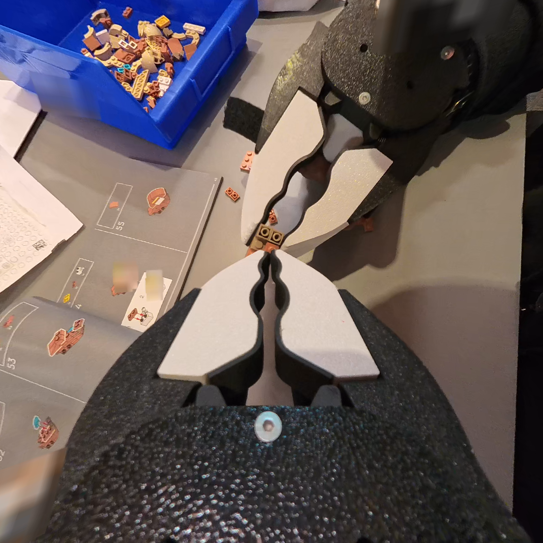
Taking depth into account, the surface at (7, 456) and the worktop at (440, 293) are 41.0 cm apart.
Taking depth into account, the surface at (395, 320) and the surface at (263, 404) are 13.6 cm apart.
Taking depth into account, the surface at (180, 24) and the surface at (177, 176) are 24.6 cm apart.
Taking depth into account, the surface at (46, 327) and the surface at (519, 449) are 38.7 cm apart.
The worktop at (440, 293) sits 20.3 cm from the camera.
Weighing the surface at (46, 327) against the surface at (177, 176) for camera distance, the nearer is the surface at (46, 327).
